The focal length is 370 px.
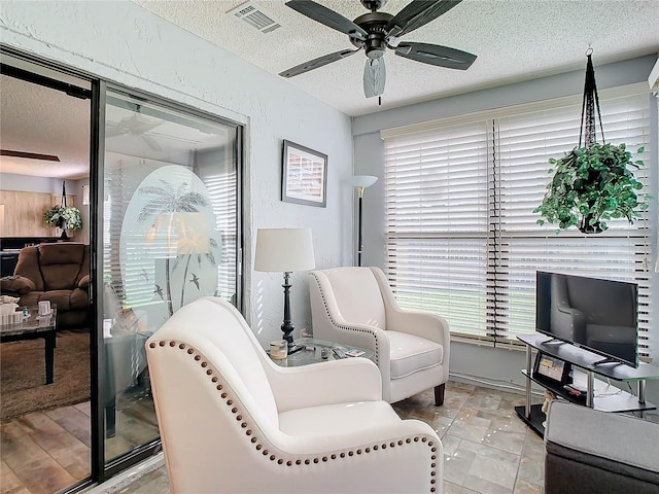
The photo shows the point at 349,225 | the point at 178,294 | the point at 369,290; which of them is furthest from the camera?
the point at 349,225

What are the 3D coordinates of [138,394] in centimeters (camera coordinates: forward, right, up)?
(208, -109, -84)

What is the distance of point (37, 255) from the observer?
161 inches

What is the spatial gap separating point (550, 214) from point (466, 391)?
5.10ft

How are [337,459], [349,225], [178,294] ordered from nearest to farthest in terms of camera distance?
[337,459] → [178,294] → [349,225]

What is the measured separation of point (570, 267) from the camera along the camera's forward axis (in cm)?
278

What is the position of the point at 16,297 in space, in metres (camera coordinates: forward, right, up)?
(3.26, -2.79, -0.46)

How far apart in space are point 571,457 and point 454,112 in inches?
108

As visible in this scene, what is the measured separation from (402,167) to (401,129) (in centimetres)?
36

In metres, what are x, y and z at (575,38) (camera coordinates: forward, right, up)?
(2.32, 1.56, 1.32)

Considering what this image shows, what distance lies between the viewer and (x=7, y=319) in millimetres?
2730

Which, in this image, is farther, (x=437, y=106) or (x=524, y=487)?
(x=437, y=106)

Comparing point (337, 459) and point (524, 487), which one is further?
point (524, 487)

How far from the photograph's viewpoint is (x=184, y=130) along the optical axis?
2.32 meters

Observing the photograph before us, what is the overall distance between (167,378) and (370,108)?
128 inches

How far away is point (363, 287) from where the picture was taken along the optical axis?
3.18 metres

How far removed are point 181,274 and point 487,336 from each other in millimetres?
2493

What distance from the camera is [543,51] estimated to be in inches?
98.0

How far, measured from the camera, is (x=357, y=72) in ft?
9.17

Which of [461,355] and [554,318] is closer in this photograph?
[554,318]

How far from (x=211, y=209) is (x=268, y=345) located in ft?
3.66

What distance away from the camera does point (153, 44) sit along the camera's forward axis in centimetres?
204

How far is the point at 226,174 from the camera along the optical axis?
8.54ft
